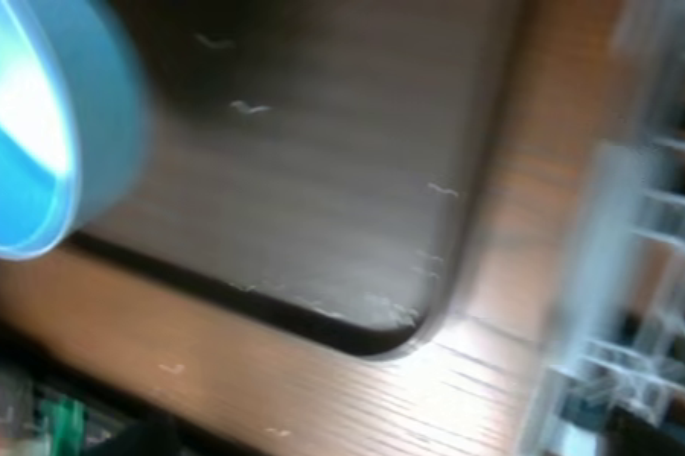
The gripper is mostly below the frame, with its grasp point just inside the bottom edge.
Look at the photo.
From the fingertips, the distance to the light blue plastic cup comes to 9.6 inches.
